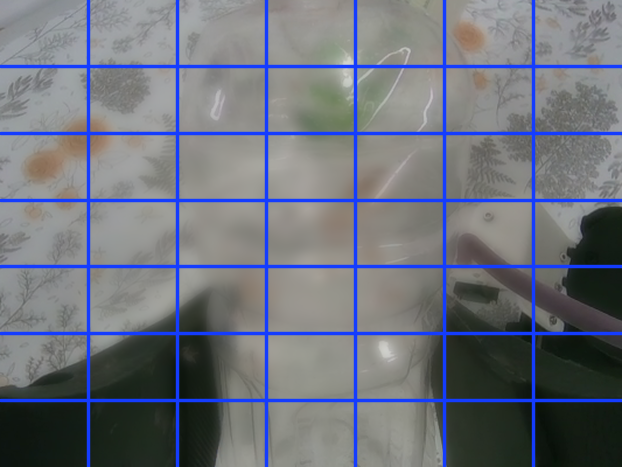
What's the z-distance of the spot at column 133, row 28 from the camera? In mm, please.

445

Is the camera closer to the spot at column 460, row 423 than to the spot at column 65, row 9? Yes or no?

yes

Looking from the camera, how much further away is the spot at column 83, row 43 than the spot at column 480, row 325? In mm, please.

331

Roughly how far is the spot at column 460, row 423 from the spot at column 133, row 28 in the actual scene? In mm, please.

467

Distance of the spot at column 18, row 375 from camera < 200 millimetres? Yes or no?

no

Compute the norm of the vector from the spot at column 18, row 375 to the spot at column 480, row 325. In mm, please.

349

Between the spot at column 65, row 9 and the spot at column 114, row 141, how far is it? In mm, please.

167

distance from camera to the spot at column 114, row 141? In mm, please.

402

